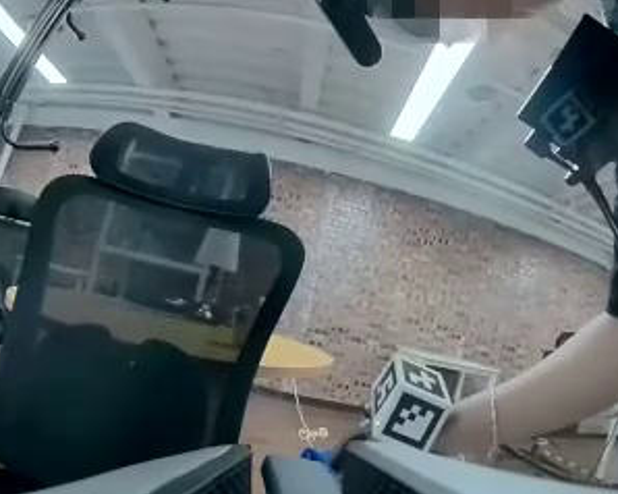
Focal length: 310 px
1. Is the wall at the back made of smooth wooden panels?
No, it's brick.
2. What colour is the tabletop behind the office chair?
The tabletop is yellow.
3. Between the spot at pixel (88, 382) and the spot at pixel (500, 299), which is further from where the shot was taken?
spot at pixel (500, 299)
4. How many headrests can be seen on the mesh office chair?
One.
